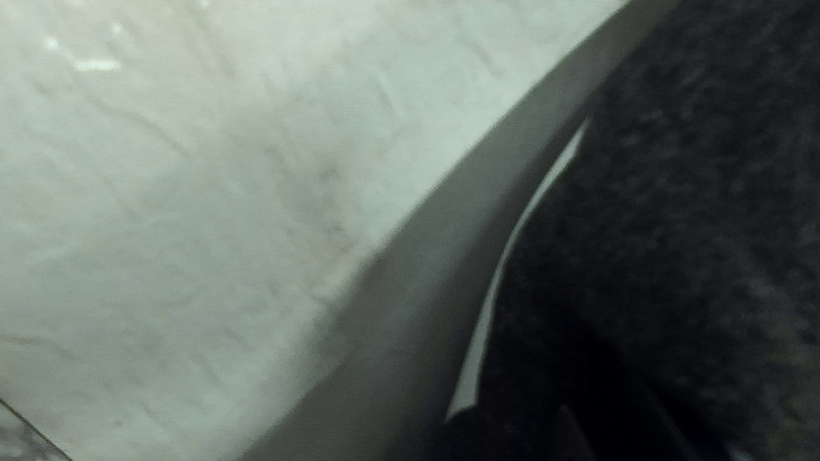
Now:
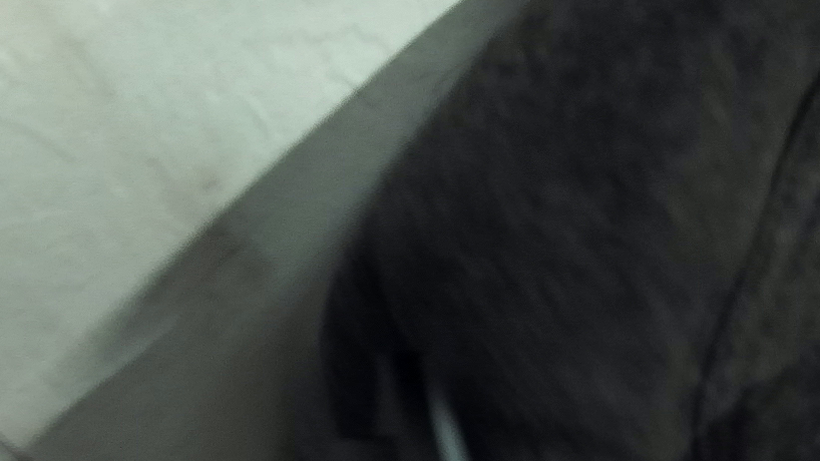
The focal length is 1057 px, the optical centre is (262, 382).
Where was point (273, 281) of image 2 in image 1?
[382, 279]
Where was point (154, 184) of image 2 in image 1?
[271, 177]
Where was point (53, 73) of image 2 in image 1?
[173, 50]
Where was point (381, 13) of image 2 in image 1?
out of view
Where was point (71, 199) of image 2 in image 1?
[183, 200]
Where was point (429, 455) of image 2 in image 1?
moved
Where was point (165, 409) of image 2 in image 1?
[265, 431]
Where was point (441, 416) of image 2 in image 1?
moved
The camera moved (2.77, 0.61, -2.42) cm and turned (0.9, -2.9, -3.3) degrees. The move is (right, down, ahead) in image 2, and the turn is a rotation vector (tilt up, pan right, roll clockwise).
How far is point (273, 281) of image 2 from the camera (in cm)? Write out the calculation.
In image 1: (382, 279)
Lens distortion: small
Corrected for the turn = (382, 279) rotated by (-0.9, 2.9, 3.3) degrees = (442, 304)
Disparity in x = 442 - 273 = 169 px
Pixels from centre = 442 - 262 = 180 px
Depth = (focal length × move right - pixels from centre × move ahead) / disparity = (1057 × 2.77 - 180 × (-2.42)) / 169 = (2927.89 - (-435.6)) / 169 = 3363.49 / 169 = 19.9 cm
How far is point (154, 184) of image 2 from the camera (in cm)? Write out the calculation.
In image 1: (271, 177)
Lens distortion: small
Corrected for the turn = (271, 177) rotated by (-0.9, 2.9, 3.3) degrees = (336, 196)
Disparity in x = 336 - 154 = 182 px
Pixels from centre = 336 - 262 = 74 px
Depth = (focal length × move right - pixels from centre × move ahead) / disparity = (1057 × 2.77 - 74 × (-2.42)) / 182 = (2927.89 - (-179.08)) / 182 = 3106.97 / 182 = 17.1 cm
